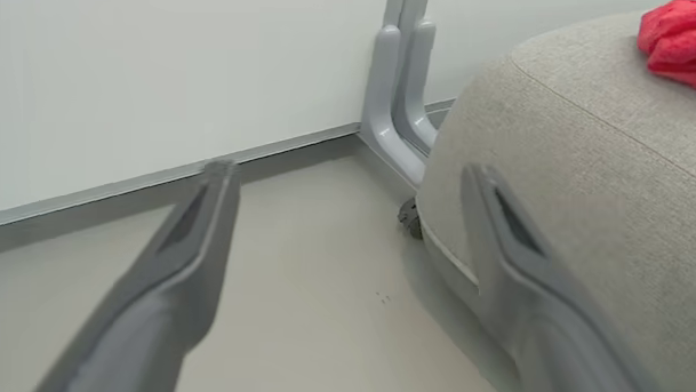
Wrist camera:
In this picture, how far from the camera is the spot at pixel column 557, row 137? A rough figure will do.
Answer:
around 48 centimeters
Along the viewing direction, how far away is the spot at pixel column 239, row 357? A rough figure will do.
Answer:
around 61 centimeters
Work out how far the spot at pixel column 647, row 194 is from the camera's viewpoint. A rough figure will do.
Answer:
around 43 centimeters
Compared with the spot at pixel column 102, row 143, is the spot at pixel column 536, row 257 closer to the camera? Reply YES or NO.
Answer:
YES
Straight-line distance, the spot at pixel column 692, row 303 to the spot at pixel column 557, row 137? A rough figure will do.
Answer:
around 16 centimeters
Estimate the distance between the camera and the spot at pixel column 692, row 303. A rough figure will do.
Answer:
around 41 centimeters
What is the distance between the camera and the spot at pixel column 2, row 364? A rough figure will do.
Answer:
around 55 centimeters
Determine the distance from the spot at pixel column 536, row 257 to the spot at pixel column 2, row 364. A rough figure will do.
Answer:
around 62 centimeters
